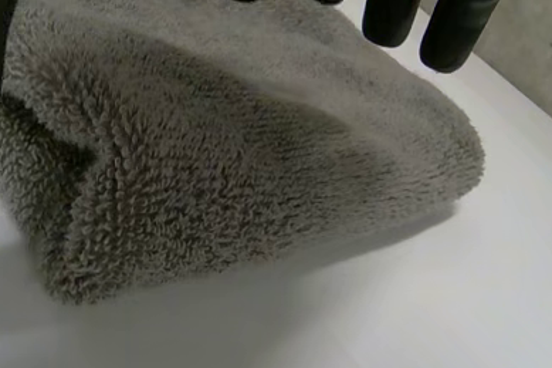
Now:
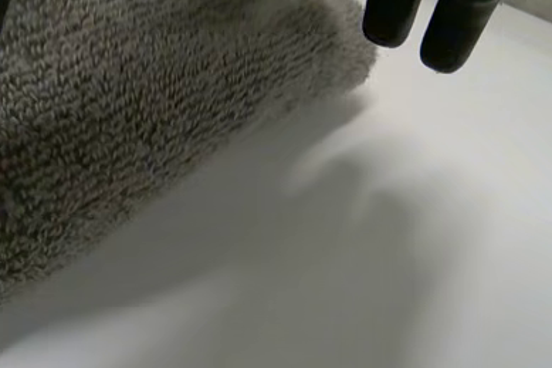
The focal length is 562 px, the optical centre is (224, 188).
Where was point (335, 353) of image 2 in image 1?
[222, 273]
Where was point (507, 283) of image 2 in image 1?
[378, 261]
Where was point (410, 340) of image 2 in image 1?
[285, 281]
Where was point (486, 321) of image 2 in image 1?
[350, 284]
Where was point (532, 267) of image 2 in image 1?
[403, 256]
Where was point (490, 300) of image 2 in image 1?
[359, 270]
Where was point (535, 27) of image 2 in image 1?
[482, 72]
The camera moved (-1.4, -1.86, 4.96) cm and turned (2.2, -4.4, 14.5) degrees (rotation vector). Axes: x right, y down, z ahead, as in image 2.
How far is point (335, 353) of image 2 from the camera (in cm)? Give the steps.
Match in image 1: (222, 273)
Lens distortion: small
Without the rotation = (222, 273) rotated by (-2.2, 4.4, -14.5) degrees = (289, 288)
Shift in y = 288 - 353 = -65 px
Pixels from centre = 288 - 188 = 100 px
Depth = (focal length * move down - pixels from centre * move ahead) / shift = (562 * (-1.86) - 100 * 4.96) / (-65) = (-1045.32 - 496) / (-65) = -1541.32 / (-65) = 23.7 cm
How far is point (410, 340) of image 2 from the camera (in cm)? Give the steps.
Match in image 1: (285, 281)
Lens distortion: small
Without the rotation = (285, 281) rotated by (-2.2, 4.4, -14.5) degrees = (354, 280)
Shift in y = 280 - 340 = -60 px
Pixels from centre = 280 - 188 = 92 px
Depth = (focal length * move down - pixels from centre * move ahead) / shift = (562 * (-1.86) - 92 * 4.96) / (-60) = (-1045.32 - 456.32) / (-60) = -1501.64 / (-60) = 25.0 cm
